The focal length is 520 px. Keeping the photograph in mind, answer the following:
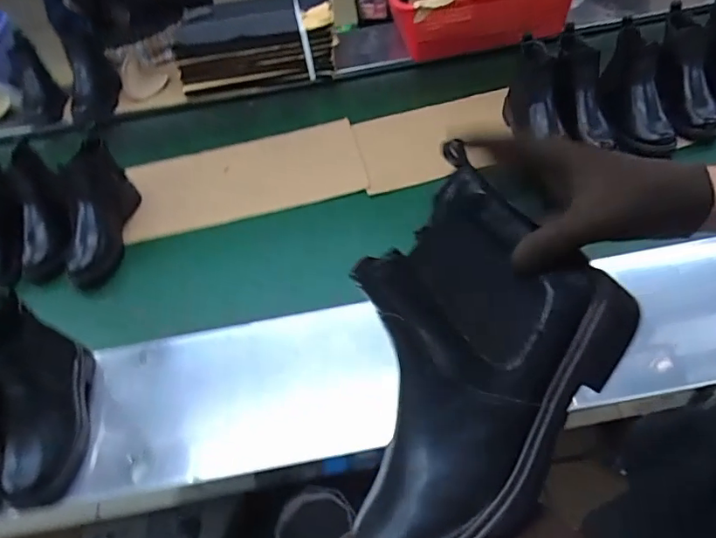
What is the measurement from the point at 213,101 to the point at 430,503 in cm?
115.9

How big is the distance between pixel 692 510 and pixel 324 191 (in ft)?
3.28

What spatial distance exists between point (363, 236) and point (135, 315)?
44.6 cm

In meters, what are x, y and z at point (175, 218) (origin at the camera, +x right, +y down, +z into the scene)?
(-0.433, -0.119, 1.228)

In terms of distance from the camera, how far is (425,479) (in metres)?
0.33

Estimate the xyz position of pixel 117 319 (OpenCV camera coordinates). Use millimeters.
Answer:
(-433, 90, 932)

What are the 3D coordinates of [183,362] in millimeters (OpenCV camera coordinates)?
(-260, 139, 773)

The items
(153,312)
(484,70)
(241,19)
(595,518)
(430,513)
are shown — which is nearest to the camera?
(430,513)

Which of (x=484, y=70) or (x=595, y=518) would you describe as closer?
(x=595, y=518)

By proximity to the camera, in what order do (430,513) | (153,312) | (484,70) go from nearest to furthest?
(430,513) → (153,312) → (484,70)

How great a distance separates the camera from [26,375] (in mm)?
650

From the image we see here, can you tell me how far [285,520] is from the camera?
3.550 feet

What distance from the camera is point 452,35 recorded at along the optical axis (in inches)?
47.50

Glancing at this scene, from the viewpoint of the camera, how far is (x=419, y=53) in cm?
124.2

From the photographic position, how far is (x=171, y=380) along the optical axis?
2.486 feet

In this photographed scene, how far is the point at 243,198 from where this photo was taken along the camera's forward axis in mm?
1232

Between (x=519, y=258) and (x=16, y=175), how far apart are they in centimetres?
91.8

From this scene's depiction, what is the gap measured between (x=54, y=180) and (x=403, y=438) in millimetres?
867

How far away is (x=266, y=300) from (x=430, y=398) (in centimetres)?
70.4

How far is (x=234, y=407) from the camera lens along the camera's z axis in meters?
0.73

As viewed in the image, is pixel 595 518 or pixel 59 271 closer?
pixel 595 518

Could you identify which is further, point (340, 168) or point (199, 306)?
point (340, 168)

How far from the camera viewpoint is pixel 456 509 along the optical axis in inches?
12.62
